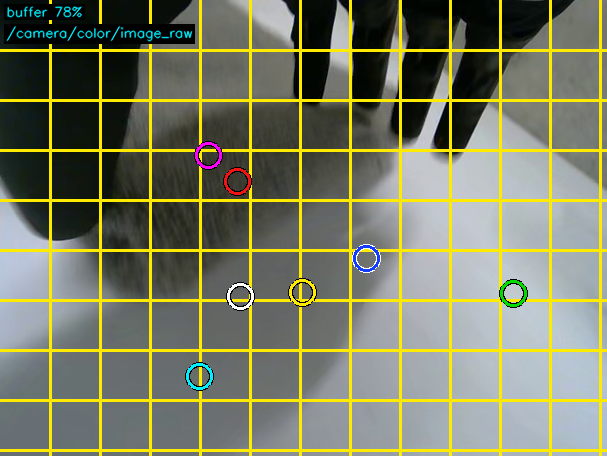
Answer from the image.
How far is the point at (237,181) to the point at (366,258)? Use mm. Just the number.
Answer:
75
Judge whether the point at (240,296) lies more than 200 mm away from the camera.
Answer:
Nope.
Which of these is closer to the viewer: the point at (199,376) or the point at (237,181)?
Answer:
point at (199,376)
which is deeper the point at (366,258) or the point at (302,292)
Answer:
point at (366,258)
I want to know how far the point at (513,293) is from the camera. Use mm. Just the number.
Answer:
227
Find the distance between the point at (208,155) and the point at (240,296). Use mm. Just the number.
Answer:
82
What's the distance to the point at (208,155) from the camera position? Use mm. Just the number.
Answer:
190
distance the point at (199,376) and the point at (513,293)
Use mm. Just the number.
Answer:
197
